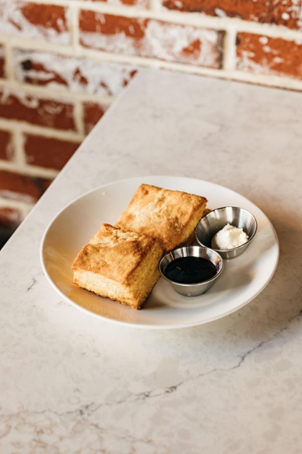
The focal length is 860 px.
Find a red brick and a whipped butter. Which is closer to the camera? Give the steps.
Red brick: at (151, 38), depth ≈ 121.4 cm
Whipped butter: at (229, 238), depth ≈ 87.9 cm
Compare the depths: 87.9 < 121.4
Closer: whipped butter
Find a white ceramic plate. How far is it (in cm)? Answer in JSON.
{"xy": [163, 295], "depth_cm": 85.3}
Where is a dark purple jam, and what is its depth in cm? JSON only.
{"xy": [190, 270], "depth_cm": 84.5}
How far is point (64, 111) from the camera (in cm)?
134.5
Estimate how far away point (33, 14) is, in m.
1.266
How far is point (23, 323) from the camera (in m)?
0.842
